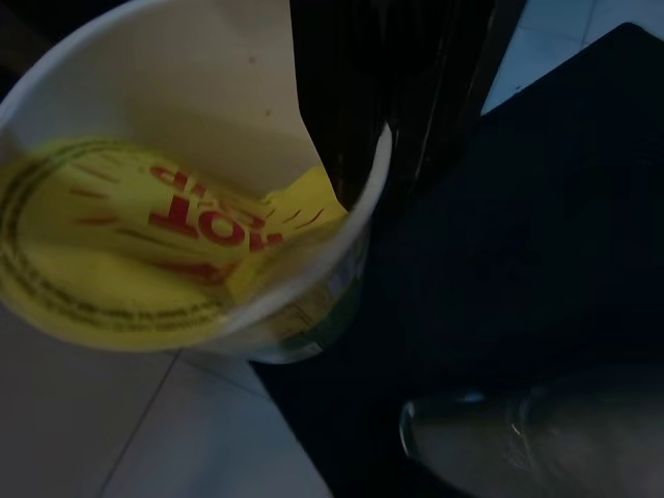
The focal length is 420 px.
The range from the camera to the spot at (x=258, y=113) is 129 mm.
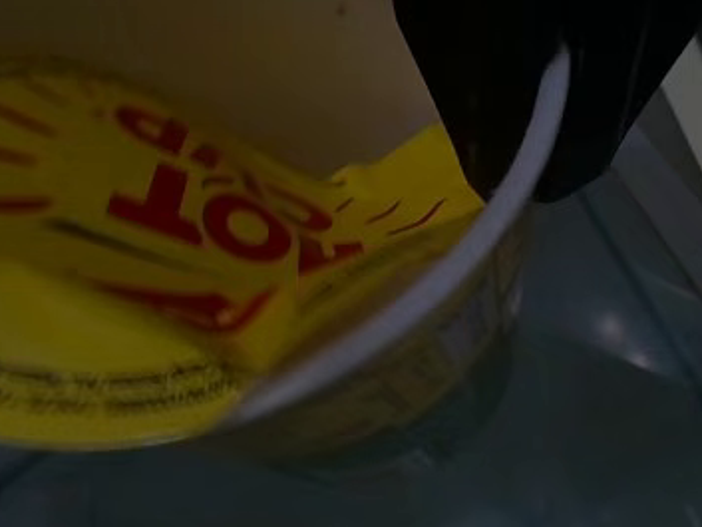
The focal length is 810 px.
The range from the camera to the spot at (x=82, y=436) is 68 mm.
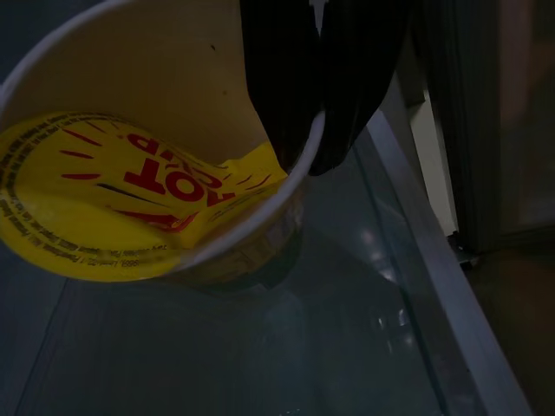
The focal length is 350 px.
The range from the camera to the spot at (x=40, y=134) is 94 mm.
